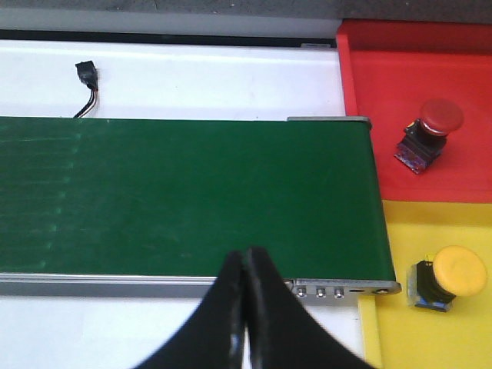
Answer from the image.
Prompt: Is the width of the red button at (x=441, y=115) above 2 centimetres?
A: No
B: Yes
Response: B: Yes

Prompt: What distance separates the yellow button at (x=460, y=272) from the camera?
A: 14.0 centimetres
B: 54.3 centimetres
C: 27.6 centimetres
Response: C: 27.6 centimetres

Prompt: What's the camera depth reading for the red tray at (x=398, y=64)?
A: 48.4 centimetres
B: 92.4 centimetres
Response: A: 48.4 centimetres

Prompt: How far off is the red button at (x=441, y=115) from whoever took this picture?
A: 34.8 centimetres
B: 69.7 centimetres
C: 8.7 centimetres
D: 17.4 centimetres
Response: A: 34.8 centimetres

